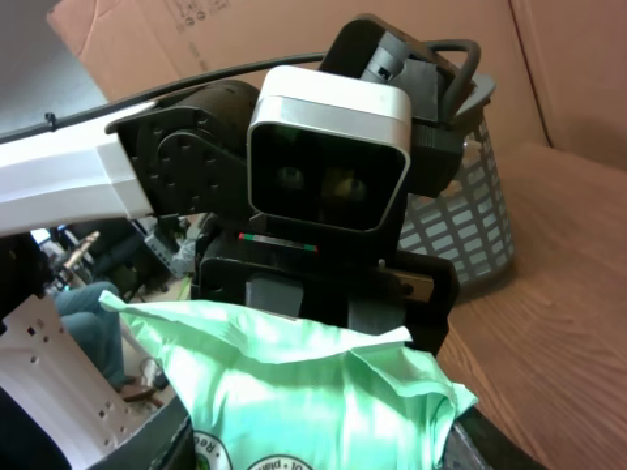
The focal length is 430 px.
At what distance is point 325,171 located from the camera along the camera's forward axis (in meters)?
0.120

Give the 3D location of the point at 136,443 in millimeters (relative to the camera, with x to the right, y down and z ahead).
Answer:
(-26, 30, 62)

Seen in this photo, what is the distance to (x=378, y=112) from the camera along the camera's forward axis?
0.351 ft

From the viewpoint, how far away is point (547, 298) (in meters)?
0.547

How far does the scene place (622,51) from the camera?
0.602 metres

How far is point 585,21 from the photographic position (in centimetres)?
65.1

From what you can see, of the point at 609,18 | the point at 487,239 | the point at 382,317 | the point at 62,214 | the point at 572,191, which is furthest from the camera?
the point at 572,191

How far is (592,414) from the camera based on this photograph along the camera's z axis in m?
0.401

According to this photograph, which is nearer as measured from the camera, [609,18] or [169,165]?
[169,165]

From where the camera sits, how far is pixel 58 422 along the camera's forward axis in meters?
0.370

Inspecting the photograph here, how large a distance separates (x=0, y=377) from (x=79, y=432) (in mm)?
85

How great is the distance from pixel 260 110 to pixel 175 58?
2.451ft

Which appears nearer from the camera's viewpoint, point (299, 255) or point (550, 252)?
point (299, 255)

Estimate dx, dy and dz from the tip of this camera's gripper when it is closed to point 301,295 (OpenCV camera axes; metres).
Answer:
(-0.005, -0.014, 0.051)

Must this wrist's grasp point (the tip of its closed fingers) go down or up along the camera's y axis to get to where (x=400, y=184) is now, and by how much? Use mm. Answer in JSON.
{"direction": "up", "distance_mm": 49}

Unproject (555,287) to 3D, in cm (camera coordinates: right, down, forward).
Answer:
(32.1, 7.0, 55.4)

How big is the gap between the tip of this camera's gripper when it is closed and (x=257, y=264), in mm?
63

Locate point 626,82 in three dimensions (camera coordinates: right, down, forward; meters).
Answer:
(0.470, -0.228, 0.622)

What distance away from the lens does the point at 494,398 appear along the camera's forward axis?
46.6 cm

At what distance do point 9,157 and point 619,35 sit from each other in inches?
29.47

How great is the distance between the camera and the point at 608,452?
14.54 inches

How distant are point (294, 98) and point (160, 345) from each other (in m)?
0.067

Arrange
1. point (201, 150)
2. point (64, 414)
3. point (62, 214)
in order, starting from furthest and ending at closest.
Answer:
point (64, 414), point (62, 214), point (201, 150)

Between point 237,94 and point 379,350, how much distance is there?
197 millimetres

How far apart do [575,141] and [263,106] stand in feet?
2.936

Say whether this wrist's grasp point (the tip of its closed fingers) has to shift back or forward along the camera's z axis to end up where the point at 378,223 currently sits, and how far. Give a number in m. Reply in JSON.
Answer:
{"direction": "forward", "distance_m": 0.042}

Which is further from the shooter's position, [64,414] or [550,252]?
[550,252]
